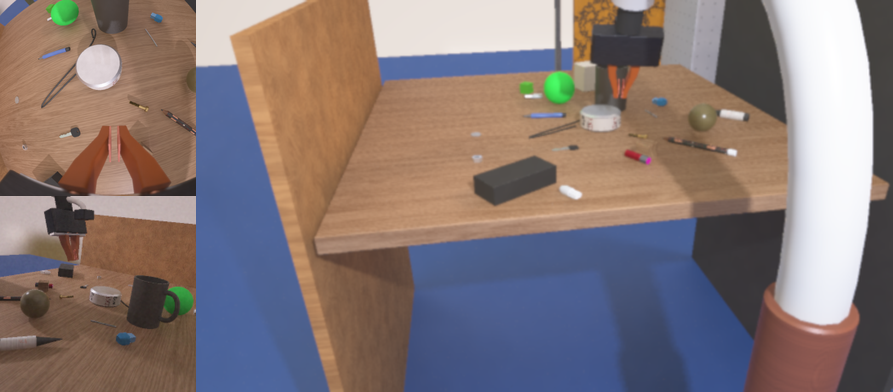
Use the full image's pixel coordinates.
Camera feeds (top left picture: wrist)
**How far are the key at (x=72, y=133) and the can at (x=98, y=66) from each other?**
5.6 inches

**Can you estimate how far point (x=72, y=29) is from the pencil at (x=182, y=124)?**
13.5 inches

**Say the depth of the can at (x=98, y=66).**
6.9 inches

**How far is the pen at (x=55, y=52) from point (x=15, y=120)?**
9.2 inches

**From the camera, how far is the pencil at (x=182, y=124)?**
6.2 inches

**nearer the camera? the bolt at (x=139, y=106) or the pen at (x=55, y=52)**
the bolt

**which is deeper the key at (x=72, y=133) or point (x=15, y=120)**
point (x=15, y=120)

